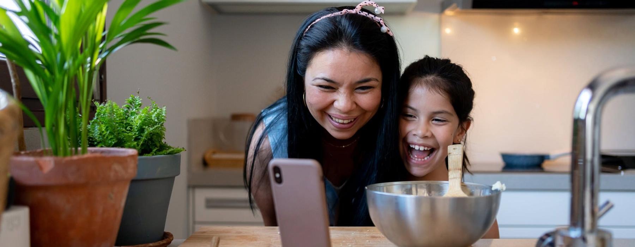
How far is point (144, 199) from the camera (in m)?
0.818
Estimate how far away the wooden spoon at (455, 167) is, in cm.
84.2
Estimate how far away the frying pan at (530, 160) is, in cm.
248.2
